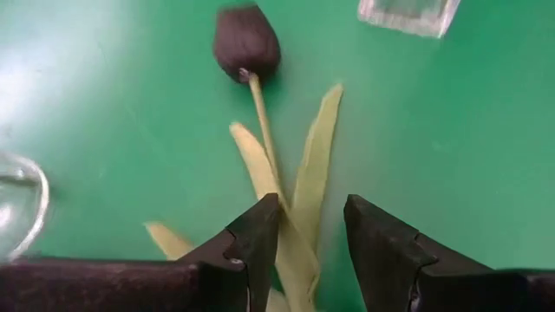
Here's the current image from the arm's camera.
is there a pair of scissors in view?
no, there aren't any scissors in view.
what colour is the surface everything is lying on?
green
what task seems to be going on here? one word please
grasping
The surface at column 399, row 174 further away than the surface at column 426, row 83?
No
